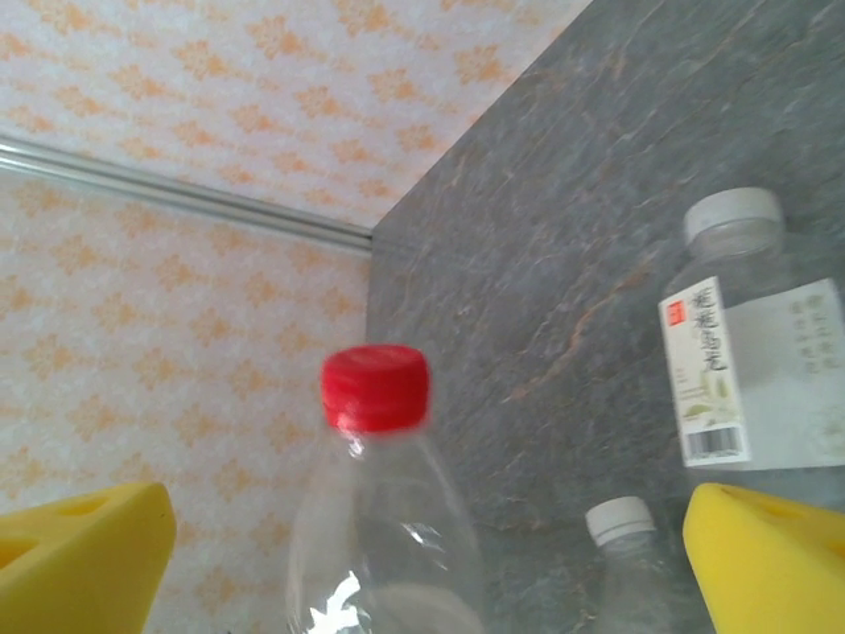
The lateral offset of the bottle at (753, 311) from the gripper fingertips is sixteen centimetres to the right.
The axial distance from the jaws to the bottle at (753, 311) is sixteen centimetres.
